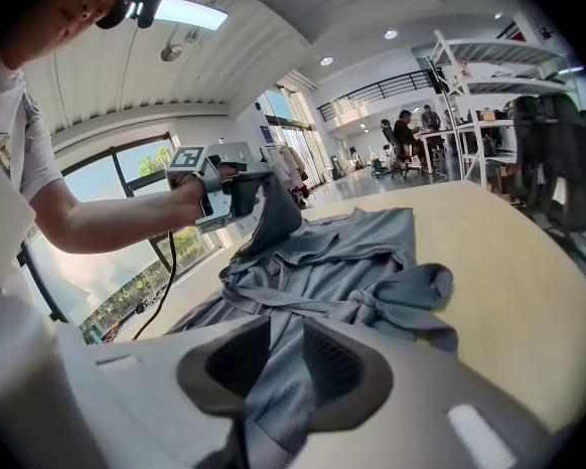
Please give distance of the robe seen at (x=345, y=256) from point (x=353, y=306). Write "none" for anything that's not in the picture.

113 millimeters

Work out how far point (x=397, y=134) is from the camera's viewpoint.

2251 millimeters

